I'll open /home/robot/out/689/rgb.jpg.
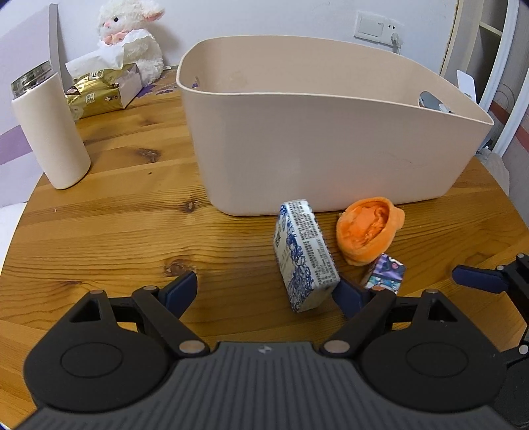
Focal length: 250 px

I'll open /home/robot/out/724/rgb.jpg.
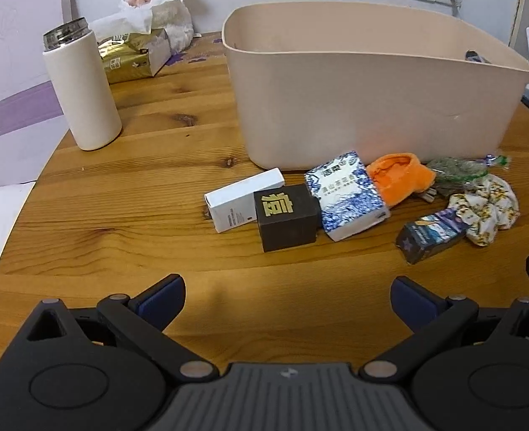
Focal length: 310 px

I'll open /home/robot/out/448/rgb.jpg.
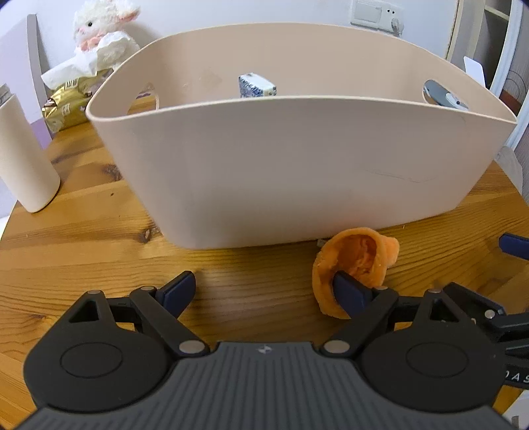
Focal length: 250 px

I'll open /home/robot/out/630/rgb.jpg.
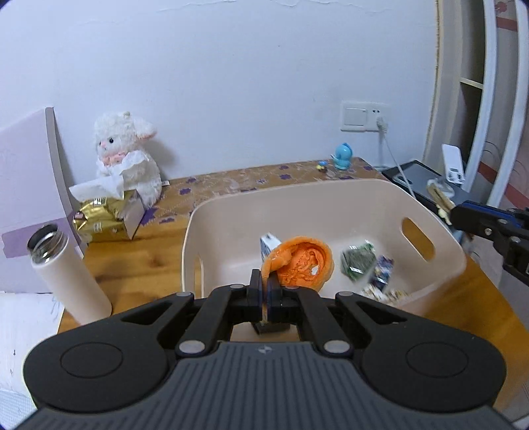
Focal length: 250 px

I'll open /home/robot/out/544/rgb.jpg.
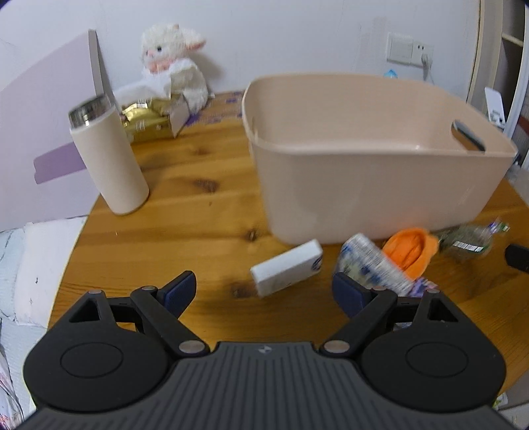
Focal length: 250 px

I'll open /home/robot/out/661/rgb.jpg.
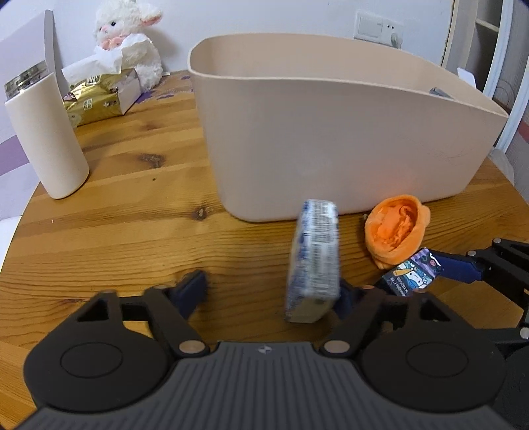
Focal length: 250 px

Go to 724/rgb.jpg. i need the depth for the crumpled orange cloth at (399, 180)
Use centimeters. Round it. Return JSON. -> {"estimate_cm": 22}
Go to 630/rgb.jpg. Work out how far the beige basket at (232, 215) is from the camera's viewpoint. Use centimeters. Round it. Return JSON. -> {"estimate_cm": 33}
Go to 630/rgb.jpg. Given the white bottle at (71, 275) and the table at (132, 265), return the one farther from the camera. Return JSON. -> {"estimate": "table"}
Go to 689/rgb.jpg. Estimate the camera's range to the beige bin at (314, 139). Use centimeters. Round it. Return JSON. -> {"estimate_cm": 14}
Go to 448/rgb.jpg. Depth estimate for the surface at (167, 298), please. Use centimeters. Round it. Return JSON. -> {"estimate_cm": 10}
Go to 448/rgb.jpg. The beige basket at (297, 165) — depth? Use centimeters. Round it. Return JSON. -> {"estimate_cm": 10}
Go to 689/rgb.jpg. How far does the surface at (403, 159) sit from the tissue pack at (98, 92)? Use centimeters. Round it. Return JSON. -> {"estimate_cm": 46}
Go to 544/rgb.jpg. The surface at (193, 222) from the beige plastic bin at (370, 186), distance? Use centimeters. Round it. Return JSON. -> {"estimate_cm": 19}
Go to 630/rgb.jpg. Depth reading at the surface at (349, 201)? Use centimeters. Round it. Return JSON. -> {"estimate_cm": 35}
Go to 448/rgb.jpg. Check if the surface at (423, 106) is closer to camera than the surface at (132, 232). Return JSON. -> {"estimate": true}
